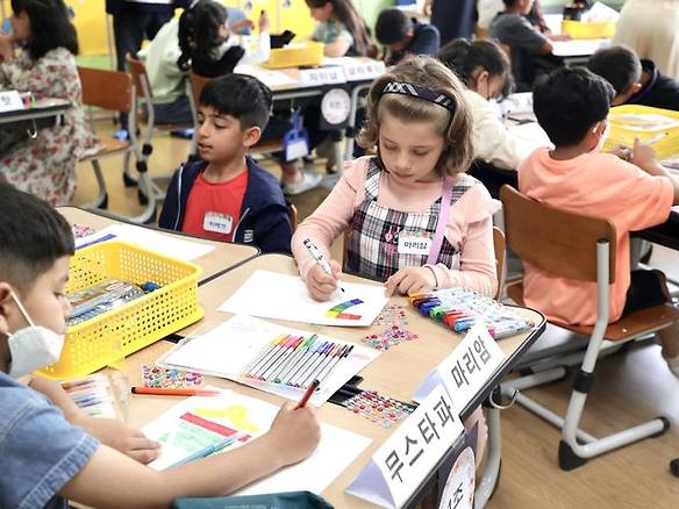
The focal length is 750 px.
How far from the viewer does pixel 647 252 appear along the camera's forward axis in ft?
11.4

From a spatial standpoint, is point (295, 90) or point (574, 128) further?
point (295, 90)

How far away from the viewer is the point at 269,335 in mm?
1353

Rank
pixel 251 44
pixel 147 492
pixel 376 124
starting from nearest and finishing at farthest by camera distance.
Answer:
pixel 147 492, pixel 376 124, pixel 251 44

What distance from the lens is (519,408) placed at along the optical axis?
7.95ft

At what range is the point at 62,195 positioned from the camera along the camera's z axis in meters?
3.85

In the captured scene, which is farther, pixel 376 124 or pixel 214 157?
pixel 214 157

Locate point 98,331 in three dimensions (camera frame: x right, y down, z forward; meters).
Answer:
(-0.39, 0.13, 1.23)

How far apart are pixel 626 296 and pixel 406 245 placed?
2.74 feet

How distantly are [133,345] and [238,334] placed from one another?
0.19 m

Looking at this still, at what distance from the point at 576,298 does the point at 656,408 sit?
579mm

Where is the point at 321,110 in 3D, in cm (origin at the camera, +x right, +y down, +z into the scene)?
(-10, -78, 409)

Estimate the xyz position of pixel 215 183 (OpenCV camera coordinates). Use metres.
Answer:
(-0.37, -0.21, 2.24)

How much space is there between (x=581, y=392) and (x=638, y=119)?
1.16 m

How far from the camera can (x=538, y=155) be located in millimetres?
2241

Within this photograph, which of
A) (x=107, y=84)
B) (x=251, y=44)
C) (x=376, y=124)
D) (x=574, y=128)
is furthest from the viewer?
(x=251, y=44)

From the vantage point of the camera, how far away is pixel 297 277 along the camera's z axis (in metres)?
1.64

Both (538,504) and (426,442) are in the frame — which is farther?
(538,504)

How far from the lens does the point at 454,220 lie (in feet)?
5.78

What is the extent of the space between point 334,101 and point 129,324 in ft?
9.61

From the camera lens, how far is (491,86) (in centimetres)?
305

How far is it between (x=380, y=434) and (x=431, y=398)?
0.10 meters

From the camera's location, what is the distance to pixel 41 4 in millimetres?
3545
